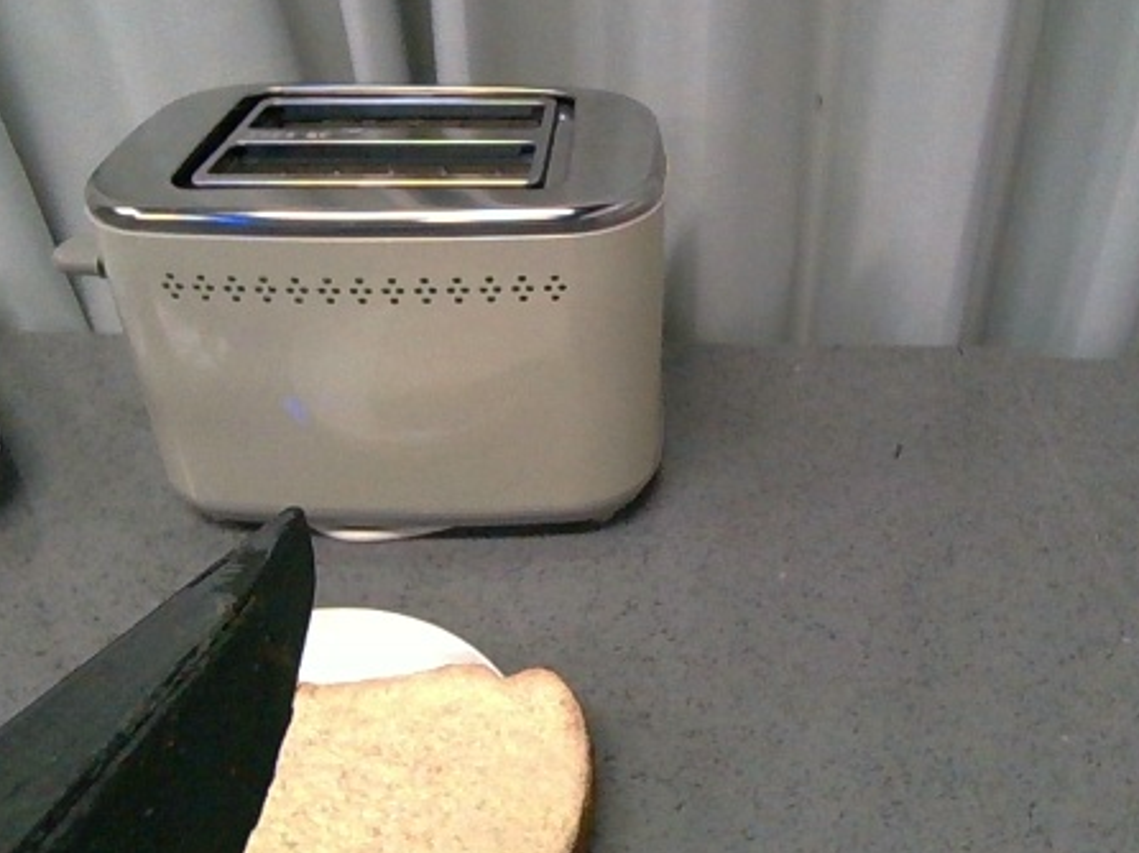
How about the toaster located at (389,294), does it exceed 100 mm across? yes
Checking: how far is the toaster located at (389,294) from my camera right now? 0.424 m
